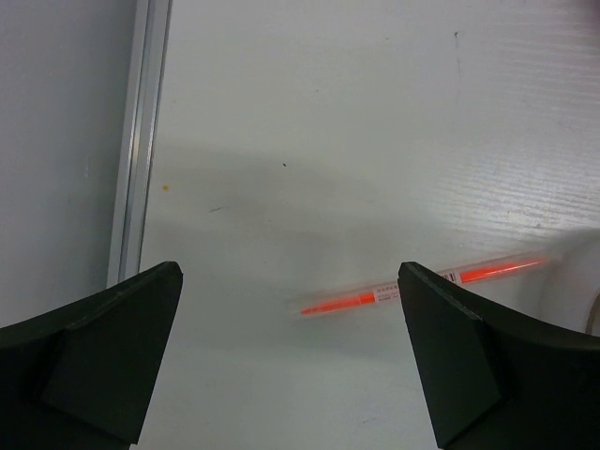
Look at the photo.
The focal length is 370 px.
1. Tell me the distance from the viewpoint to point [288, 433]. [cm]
roughly 23.5 centimetres
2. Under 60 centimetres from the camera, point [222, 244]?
yes
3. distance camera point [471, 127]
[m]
roughly 0.200 metres
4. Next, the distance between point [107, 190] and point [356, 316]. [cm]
roughly 20.1 centimetres
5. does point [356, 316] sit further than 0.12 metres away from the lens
yes
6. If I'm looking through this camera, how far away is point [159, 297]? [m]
roughly 0.129 metres
